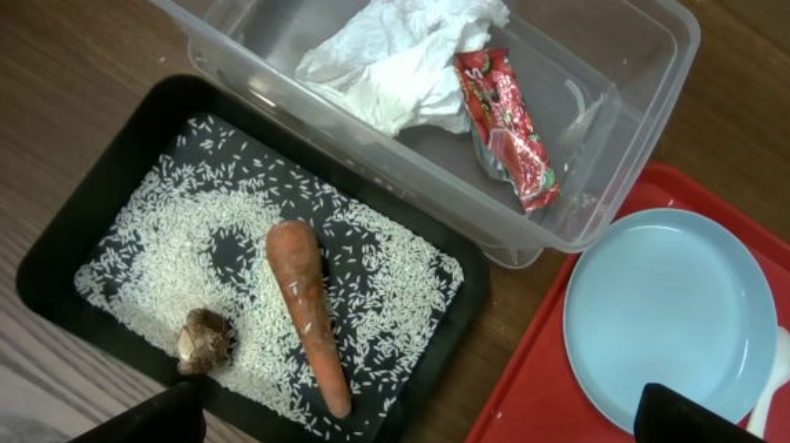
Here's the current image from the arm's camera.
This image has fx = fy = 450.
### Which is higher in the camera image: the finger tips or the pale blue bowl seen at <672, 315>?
The pale blue bowl seen at <672, 315>.

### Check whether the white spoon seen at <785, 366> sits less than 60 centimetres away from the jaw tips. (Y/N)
Y.

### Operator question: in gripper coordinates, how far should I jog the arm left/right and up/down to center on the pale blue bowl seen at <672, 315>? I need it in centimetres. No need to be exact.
Right: 21 centimetres; down: 14 centimetres.

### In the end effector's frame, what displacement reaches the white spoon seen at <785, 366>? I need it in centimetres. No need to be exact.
Right: 30 centimetres; down: 18 centimetres; forward: 22 centimetres.

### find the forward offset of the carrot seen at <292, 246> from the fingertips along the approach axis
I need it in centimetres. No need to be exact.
~20 centimetres.

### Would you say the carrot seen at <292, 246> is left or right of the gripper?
Left.

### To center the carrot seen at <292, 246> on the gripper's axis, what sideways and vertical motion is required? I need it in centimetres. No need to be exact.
Left: 9 centimetres; down: 6 centimetres.

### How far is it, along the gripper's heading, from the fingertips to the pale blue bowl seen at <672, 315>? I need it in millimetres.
~238 millimetres.

